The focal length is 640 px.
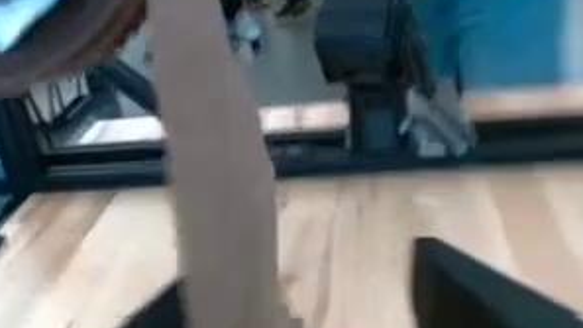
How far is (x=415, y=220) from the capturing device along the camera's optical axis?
0.524m

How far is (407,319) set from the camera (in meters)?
0.422

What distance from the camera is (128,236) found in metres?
0.555

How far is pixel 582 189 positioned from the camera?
53.6 centimetres

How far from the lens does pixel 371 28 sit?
524 mm

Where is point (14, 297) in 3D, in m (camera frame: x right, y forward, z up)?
(-0.219, 0.493, -0.106)

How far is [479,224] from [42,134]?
0.448 metres

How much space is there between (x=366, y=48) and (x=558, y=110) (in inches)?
9.57

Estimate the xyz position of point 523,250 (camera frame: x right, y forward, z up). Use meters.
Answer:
(0.170, 0.473, -0.063)

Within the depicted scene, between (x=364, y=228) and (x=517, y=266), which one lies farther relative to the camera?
(x=364, y=228)

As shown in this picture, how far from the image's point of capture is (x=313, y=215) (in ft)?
1.810

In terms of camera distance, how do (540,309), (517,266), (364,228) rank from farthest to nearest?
(364,228) → (517,266) → (540,309)

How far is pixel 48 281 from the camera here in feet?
1.665

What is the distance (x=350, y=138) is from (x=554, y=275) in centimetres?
24.0

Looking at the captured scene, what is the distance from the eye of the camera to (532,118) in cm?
63.2

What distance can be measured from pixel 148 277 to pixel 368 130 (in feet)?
0.792

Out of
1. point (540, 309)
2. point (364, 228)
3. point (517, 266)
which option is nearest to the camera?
point (540, 309)

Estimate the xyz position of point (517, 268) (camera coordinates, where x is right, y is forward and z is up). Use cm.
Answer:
(15.9, 45.5, -7.4)

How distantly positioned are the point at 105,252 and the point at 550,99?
48.5 cm

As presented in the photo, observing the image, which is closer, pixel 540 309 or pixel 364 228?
pixel 540 309

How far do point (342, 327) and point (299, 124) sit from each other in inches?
12.26

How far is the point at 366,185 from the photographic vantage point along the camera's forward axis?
586mm
